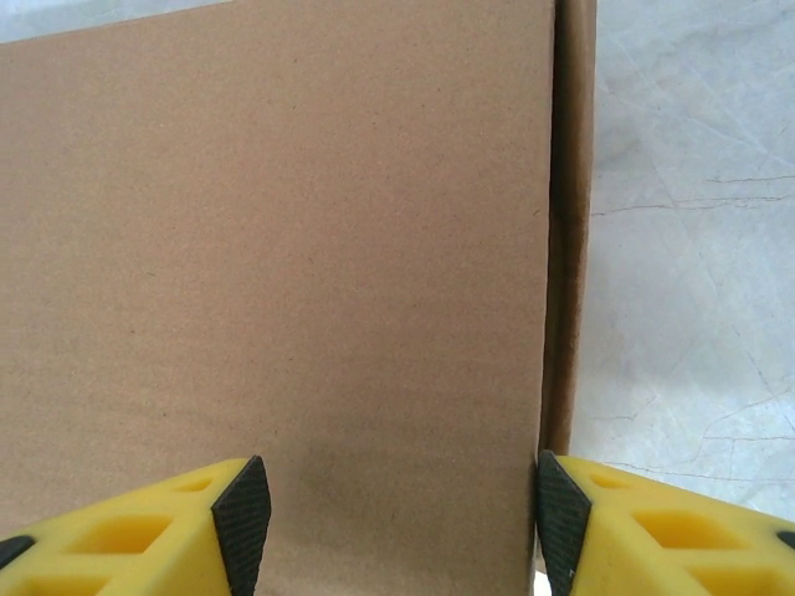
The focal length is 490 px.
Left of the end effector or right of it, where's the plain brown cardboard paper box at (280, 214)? left
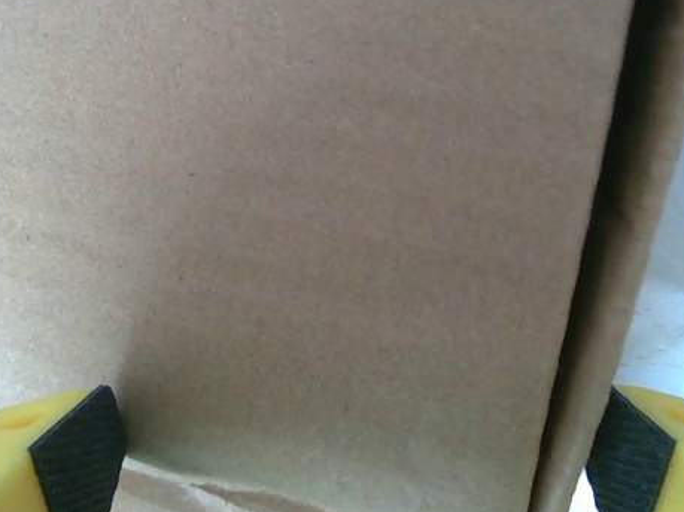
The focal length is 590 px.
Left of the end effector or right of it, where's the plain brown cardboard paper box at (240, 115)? left
